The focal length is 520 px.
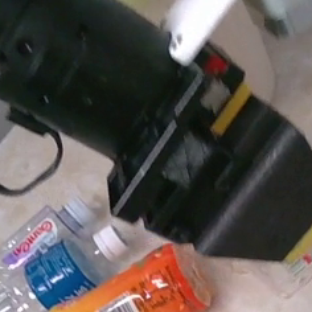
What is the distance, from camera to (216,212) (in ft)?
0.63

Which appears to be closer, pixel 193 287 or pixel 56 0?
pixel 56 0

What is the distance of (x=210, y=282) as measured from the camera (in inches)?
17.27

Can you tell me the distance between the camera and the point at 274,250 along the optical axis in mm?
198

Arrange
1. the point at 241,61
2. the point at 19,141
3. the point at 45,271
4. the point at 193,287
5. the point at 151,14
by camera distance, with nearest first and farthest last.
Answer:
the point at 193,287 < the point at 151,14 < the point at 45,271 < the point at 241,61 < the point at 19,141

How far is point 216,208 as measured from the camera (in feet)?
0.63

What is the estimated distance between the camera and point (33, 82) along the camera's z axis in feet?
0.61

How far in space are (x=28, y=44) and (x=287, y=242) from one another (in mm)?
118

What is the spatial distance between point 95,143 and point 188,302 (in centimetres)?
22.0

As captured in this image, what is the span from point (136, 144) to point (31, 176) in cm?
54.0

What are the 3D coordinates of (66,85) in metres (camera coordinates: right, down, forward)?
(-0.031, -0.024, 0.189)

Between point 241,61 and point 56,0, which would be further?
point 241,61

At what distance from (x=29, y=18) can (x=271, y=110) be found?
3.42 inches

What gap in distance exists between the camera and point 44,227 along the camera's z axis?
52.8 centimetres

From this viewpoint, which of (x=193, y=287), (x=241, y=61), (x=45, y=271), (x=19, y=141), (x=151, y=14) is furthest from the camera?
(x=19, y=141)

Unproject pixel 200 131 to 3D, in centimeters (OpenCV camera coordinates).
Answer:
(1.6, -0.8, 18.3)

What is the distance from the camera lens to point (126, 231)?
53.6 centimetres

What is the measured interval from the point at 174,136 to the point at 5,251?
0.40m

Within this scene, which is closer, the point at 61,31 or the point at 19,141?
the point at 61,31

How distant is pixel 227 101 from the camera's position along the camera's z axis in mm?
194

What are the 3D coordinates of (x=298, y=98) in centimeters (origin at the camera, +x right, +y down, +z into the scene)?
(14.9, -6.0, 54.1)

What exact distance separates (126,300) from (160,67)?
0.25 meters

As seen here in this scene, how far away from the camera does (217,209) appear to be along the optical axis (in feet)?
0.63
